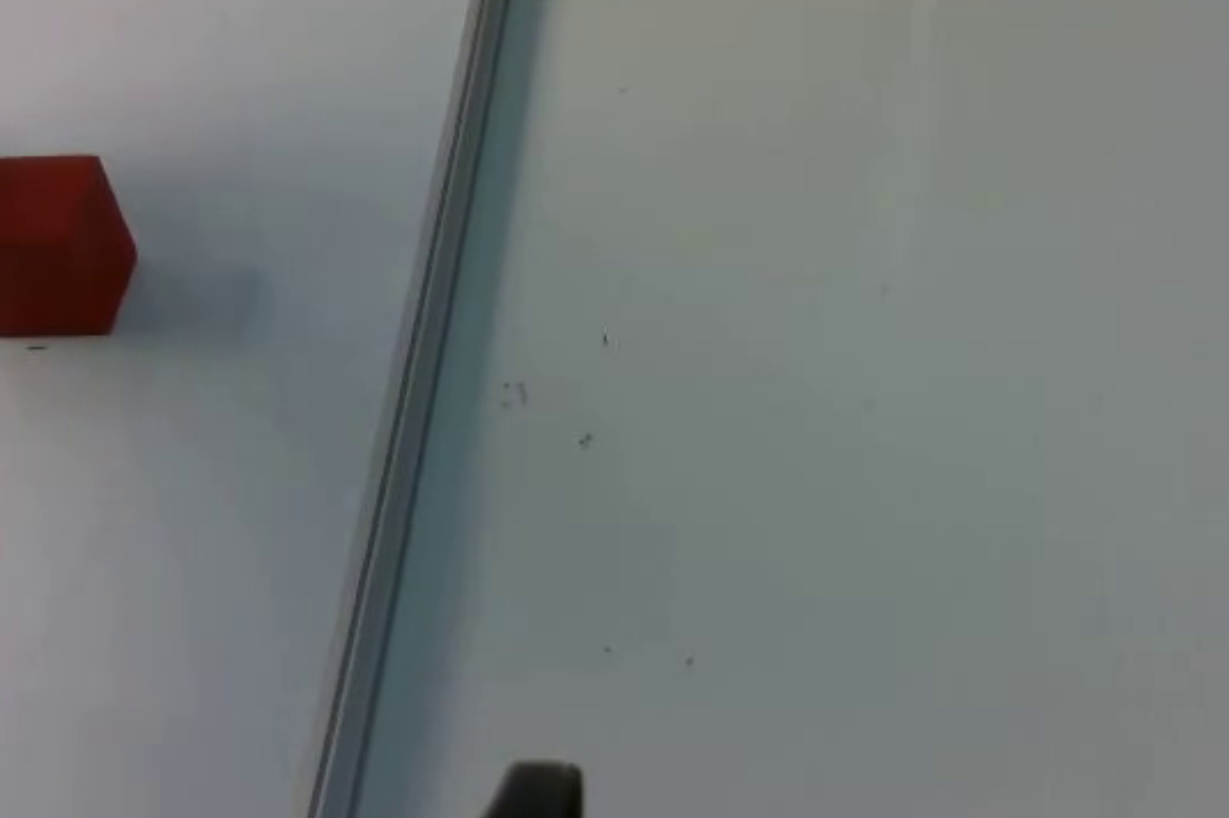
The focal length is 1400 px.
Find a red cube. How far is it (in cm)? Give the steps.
Position in the image: (35, 244)
Edges: (32, 156), (38, 335)
Size in pixels = √((38 - 32)² + (335 - 156)²) = 179 px
Physical size ≈ 6.7 cm
Depth = focal length × physical size / size in pixels = 1400 × 6.7 / 179 = 52.4 cm
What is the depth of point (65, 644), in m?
0.459
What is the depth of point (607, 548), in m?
0.484
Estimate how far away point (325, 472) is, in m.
0.501
